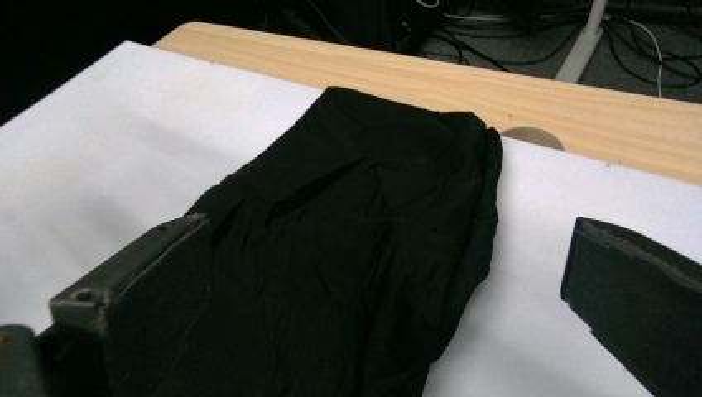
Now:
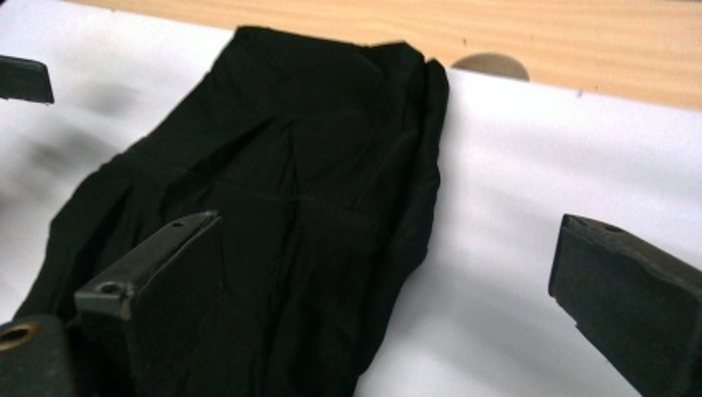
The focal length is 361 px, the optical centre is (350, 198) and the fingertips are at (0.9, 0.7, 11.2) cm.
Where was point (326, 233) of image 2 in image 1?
[416, 246]
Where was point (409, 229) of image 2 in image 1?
[476, 251]
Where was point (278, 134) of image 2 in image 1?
[366, 172]
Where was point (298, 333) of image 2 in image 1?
[394, 318]
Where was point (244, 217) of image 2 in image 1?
[337, 233]
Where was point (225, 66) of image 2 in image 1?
[316, 116]
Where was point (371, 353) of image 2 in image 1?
[444, 344]
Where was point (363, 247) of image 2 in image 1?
[444, 259]
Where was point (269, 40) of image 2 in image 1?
[355, 99]
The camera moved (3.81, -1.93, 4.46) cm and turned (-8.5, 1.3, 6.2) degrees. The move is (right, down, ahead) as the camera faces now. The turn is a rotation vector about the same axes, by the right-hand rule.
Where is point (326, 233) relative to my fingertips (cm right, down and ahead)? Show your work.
Same point in image 1: (416, 246)
Lens distortion: small
Without the rotation = (416, 246) rotated by (8.5, -1.3, -6.2) degrees = (409, 185)
Disparity in x = 409 - 326 = 83 px
Pixels from centre = 409 - 350 = 59 px
Depth = (focal length * move right - pixels from centre * move ahead) / disparity = (361 * 3.81 - 59 * 4.46) / 83 = (1375.41 - 263.14) / 83 = 1112.27 / 83 = 13.4 cm
Right of the camera = (x - centre x) * depth / focal length = (326 - 350) * 13.4 / 361 = -0.9 cm
Down from the camera = (y - centre y) * depth / focal length = (233 - 198) * 13.4 / 361 = 1.3 cm
Offset = (right, down, depth) - fingertips = (-0.9, 1.3, 13.4) - (0.9, 0.7, 11.2) = (-1.8, 0.6, 2.2) cm
Would closing now pinch that exact spot? no
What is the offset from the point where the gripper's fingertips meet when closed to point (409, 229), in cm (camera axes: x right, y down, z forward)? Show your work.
Same point in image 1: (476, 251)
Lens distortion: small
Without the rotation = (476, 251) rotated by (8.5, -1.3, -6.2) degrees = (468, 184)
Disparity in x = 468 - 409 = 59 px
Pixels from centre = 468 - 350 = 118 px
Depth = (focal length * move right - pixels from centre * move ahead) / disparity = (361 * 3.81 - 118 * 4.46) / 59 = (1375.41 - 526.28) / 59 = 849.13 / 59 = 14.4 cm
Right of the camera = (x - centre x) * depth / focal length = (409 - 350) * 14.4 / 361 = 2.4 cm
Down from the camera = (y - centre y) * depth / focal length = (229 - 198) * 14.4 / 361 = 1.2 cm
Offset = (right, down, depth) - fingertips = (2.4, 1.2, 14.4) - (0.9, 0.7, 11.2) = (1.5, 0.5, 3.2) cm
Would closing now pinch that exact spot? no
